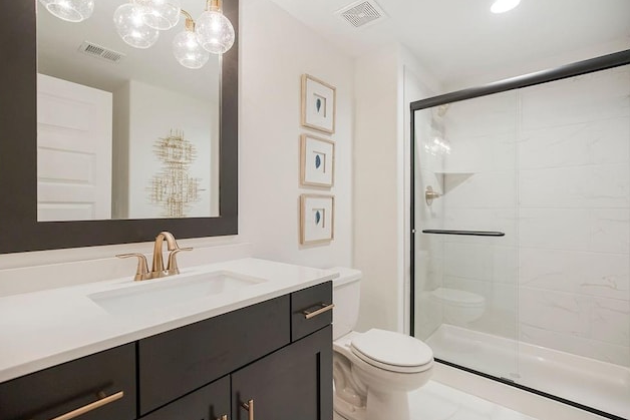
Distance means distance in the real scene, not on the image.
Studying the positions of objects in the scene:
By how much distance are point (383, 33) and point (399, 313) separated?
186 centimetres

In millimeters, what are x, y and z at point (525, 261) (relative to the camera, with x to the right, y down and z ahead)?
(1632, 397, 2381)

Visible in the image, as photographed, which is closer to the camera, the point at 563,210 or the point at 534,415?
the point at 534,415

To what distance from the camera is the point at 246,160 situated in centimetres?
153

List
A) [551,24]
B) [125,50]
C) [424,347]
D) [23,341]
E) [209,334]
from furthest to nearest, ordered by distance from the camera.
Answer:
[551,24], [424,347], [125,50], [209,334], [23,341]

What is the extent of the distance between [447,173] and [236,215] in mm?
1805

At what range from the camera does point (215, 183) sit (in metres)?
1.39

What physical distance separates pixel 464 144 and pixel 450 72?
68 cm

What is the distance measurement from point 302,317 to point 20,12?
4.12 ft

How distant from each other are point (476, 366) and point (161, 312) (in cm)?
213

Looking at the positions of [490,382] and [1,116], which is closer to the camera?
[1,116]

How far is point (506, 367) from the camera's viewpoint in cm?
202

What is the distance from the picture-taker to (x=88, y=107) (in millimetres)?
1022

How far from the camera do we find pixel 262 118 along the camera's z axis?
160cm

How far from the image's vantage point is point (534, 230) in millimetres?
2337

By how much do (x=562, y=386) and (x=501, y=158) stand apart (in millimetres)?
1531

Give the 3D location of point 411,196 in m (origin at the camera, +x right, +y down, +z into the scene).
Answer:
(0.71, -0.10, 2.23)

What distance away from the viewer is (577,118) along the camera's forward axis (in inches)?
84.8

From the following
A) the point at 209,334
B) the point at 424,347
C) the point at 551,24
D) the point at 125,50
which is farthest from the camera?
the point at 551,24

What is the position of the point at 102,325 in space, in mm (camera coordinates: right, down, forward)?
(-444, 241, 635)

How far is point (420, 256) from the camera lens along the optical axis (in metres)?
2.31

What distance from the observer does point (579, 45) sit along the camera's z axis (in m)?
2.16

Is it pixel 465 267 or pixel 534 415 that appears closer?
pixel 534 415
